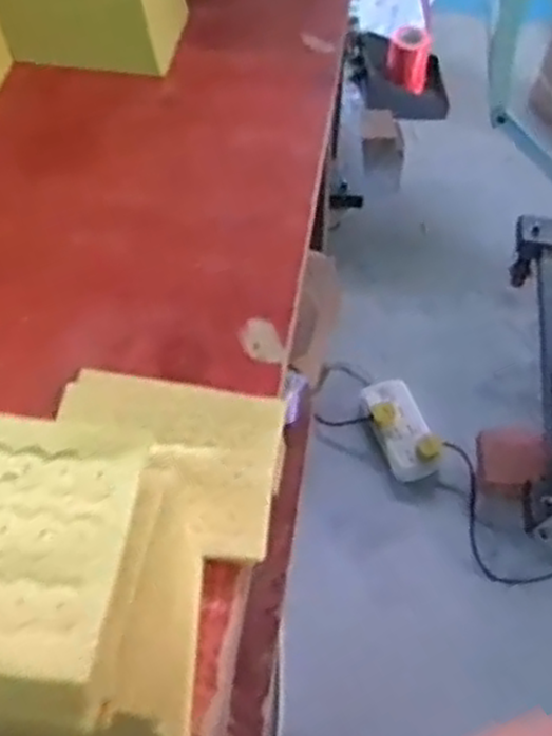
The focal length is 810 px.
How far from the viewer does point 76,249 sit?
0.697m

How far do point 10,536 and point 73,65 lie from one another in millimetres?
602

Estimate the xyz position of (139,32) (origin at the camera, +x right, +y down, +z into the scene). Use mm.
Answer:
(-135, -334, 788)

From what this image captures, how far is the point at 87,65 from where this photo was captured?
833 mm

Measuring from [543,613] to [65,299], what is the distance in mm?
1109

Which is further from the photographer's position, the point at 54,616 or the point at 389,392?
the point at 389,392

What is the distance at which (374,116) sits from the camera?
176.1 cm

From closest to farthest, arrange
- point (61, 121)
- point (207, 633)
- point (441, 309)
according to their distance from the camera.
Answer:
point (207, 633)
point (61, 121)
point (441, 309)

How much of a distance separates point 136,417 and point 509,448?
1.005 metres

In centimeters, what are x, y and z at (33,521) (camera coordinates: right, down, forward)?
(-11.2, 7.0, 39.2)

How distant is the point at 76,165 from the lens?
0.748 meters

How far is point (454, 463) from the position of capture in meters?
1.549

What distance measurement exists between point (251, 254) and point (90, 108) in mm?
249

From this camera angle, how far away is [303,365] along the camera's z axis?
103.4 cm

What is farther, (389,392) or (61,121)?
(389,392)

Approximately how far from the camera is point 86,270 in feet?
2.256

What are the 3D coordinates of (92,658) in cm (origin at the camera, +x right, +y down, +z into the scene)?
(-7.6, 12.0, 35.8)

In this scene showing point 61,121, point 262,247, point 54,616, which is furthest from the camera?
point 61,121

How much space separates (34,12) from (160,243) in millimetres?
296

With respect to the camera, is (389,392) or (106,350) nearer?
(106,350)

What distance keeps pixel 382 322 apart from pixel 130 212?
3.752 ft

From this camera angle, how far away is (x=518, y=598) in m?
1.453

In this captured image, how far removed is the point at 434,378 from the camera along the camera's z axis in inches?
67.76
